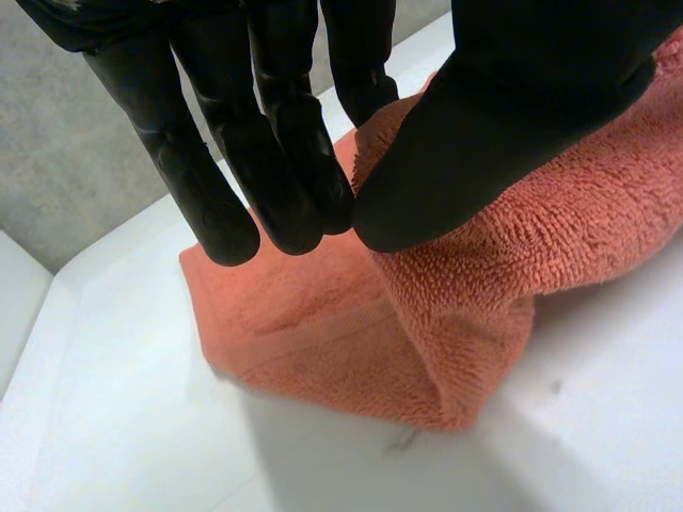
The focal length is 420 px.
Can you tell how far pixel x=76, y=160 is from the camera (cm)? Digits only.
56.8

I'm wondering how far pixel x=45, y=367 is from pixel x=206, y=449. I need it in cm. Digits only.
25.1

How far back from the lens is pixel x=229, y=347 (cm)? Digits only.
24.3

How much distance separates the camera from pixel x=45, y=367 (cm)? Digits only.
35.6

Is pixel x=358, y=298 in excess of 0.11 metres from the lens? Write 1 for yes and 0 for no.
1

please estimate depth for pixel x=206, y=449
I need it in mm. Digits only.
194

